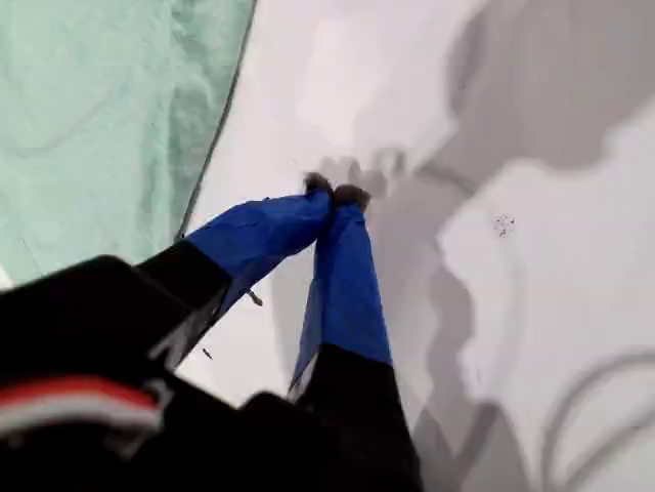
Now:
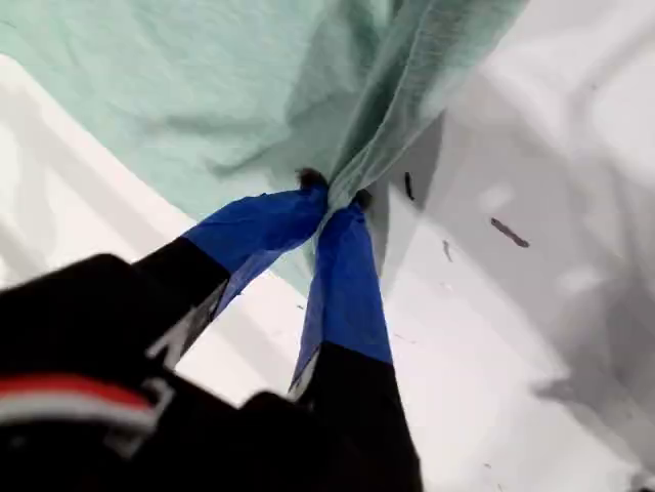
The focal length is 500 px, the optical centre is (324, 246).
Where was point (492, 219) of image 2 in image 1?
hidden
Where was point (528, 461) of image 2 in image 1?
out of view
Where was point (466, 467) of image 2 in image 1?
out of view
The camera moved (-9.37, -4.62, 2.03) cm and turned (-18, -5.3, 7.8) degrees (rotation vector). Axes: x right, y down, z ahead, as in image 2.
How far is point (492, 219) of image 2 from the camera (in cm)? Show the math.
Match in image 1: hidden, so can't triangulate
Depth ≈ 19.8 cm
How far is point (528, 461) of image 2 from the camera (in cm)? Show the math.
Match in image 1: out of view, so can't triangulate
Depth ≈ 24.0 cm
